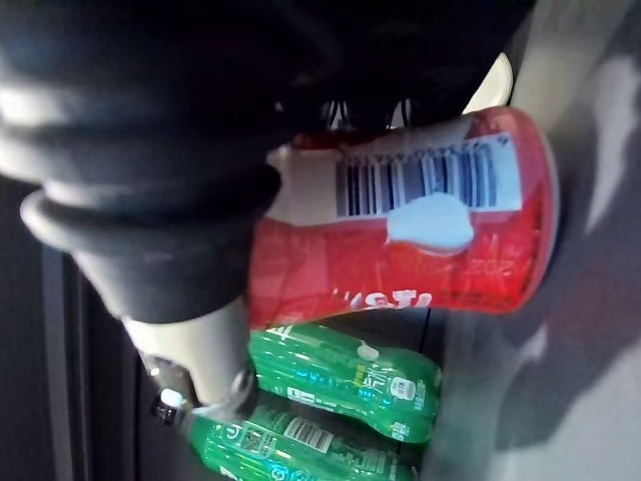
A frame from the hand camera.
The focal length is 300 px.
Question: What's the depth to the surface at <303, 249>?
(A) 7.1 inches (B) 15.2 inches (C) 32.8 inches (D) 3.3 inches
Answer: (D) 3.3 inches

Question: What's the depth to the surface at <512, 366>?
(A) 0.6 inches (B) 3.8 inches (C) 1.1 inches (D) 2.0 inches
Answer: (B) 3.8 inches

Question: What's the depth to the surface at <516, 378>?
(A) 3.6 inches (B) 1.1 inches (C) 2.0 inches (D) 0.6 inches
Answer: (A) 3.6 inches

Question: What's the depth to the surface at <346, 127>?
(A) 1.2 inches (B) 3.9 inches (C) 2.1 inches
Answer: (B) 3.9 inches

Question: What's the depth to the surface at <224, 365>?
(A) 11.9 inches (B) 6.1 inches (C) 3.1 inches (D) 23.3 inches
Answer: (C) 3.1 inches

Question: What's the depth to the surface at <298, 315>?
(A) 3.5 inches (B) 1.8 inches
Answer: (A) 3.5 inches

